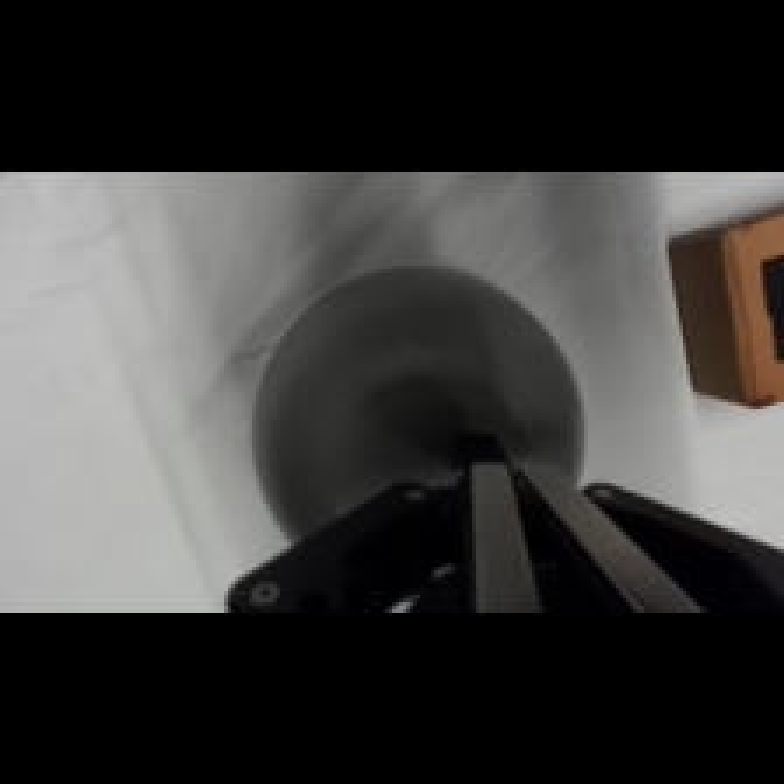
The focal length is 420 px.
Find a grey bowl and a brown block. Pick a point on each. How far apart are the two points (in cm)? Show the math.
Grey bowl: pixel (376, 404), depth ≈ 16.7 cm
Brown block: pixel (736, 306), depth ≈ 19.9 cm
Gap across the image ≈ 17.4 cm
Depth gap = 19.9 − 16.7 = 3.2 cm
Distance = √(gap across the image² + depth gap²) = √(17.4² + 3.2²) = 17.7 cm
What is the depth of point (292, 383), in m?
0.19
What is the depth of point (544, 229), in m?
0.22
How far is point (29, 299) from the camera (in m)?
0.21
